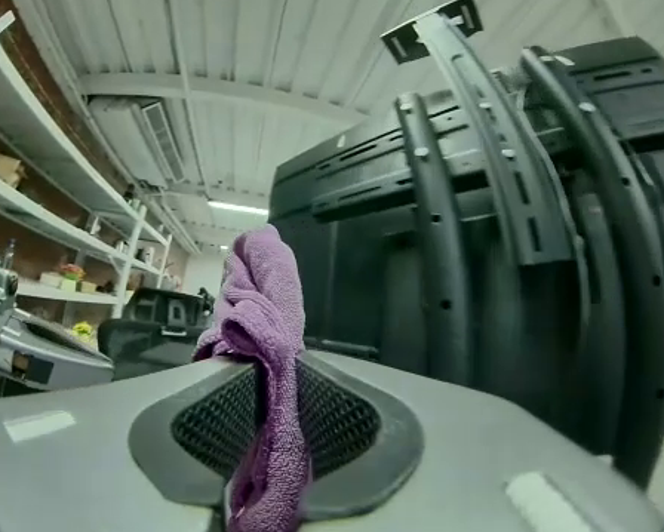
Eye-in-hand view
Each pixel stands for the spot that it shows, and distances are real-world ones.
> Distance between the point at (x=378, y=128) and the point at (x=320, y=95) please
1573 mm
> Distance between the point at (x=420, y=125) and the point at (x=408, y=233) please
166 mm
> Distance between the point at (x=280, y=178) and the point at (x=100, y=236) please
2630 mm
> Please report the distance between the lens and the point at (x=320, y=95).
1615 mm
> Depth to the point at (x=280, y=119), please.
1850 mm
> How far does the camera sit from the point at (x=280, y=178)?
701 mm
